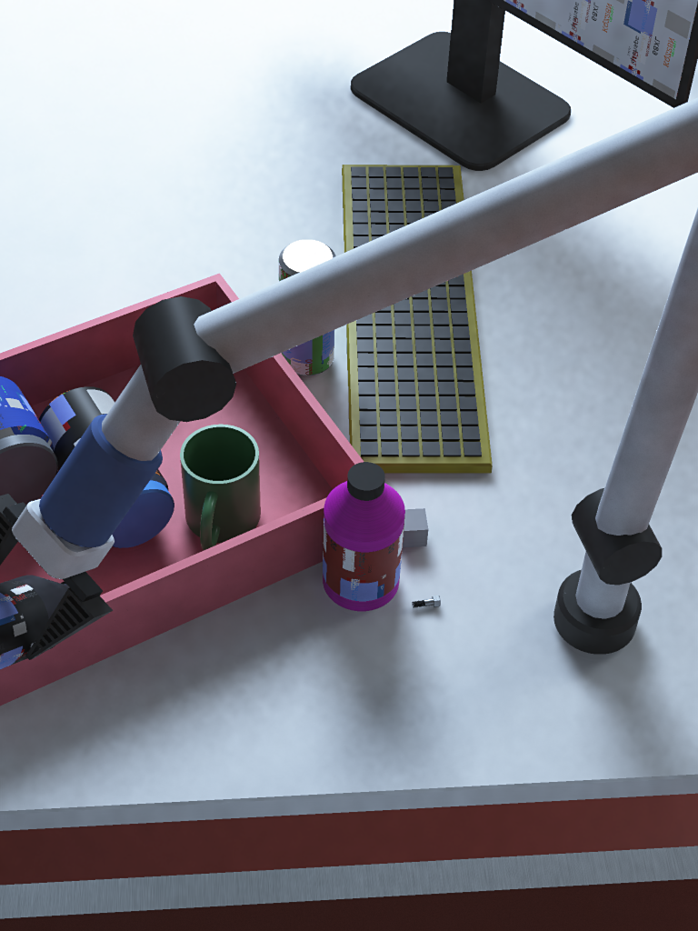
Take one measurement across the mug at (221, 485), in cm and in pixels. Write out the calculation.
Physical size ≈ 6.6 cm
Edges: (182, 489), (259, 483)
Apparent size = √((259 − 182)² + (489 − 483)²) = 77 px
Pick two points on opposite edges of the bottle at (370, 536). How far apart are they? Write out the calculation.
Physical size ≈ 6.5 cm
Edges: (324, 535), (403, 537)
Apparent size = √((403 − 324)² + (537 − 535)²) = 79 px
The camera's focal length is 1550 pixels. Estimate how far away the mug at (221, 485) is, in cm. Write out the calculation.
Depth = focal length × physical size / apparent size = 1550 × 6.6 / 77 = 132.9 cm
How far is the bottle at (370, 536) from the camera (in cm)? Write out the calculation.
Depth = focal length × physical size / apparent size = 1550 × 6.5 / 79 = 127.5 cm
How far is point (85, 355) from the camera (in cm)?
145.4
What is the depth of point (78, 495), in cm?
99.9
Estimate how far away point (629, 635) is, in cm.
129.2
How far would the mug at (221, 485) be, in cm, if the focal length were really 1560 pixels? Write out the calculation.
Depth = focal length × physical size / apparent size = 1560 × 6.6 / 77 = 133.7 cm
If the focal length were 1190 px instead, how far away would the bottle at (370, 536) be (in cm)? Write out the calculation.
Depth = focal length × physical size / apparent size = 1190 × 6.5 / 79 = 97.9 cm
